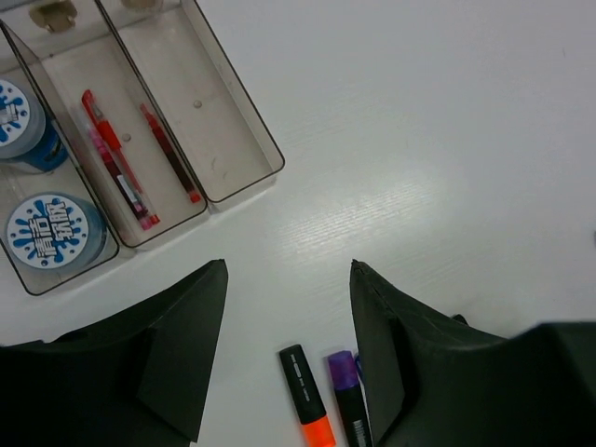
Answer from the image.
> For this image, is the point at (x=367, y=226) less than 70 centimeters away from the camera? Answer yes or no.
yes
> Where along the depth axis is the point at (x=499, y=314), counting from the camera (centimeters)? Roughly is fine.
42 centimeters
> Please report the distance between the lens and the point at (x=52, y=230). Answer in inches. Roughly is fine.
11 inches
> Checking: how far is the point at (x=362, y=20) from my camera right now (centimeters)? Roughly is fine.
43 centimeters
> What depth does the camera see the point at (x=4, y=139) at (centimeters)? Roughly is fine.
28 centimeters
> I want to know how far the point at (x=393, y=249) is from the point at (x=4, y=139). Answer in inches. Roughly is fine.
14 inches
